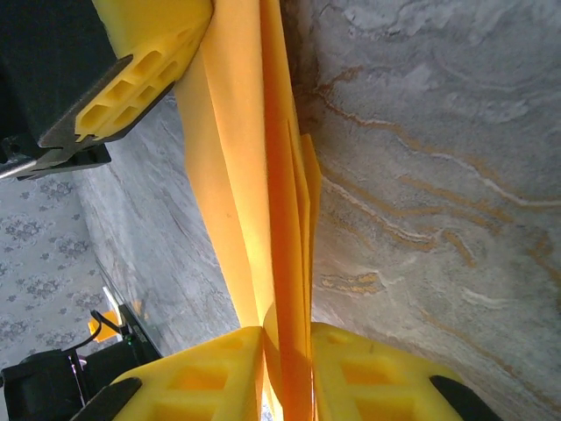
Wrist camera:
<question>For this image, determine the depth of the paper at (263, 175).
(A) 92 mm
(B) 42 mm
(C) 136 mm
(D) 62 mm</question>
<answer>A</answer>
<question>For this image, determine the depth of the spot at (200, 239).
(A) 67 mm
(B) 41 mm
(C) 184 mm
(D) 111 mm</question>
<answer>C</answer>
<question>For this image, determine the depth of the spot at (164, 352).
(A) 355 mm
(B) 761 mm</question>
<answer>A</answer>
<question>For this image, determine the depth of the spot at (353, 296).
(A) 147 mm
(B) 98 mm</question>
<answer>B</answer>
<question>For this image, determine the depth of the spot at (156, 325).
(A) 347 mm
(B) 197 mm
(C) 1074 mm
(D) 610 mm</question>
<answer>A</answer>
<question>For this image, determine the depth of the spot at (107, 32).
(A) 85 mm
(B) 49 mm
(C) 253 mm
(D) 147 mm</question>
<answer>A</answer>
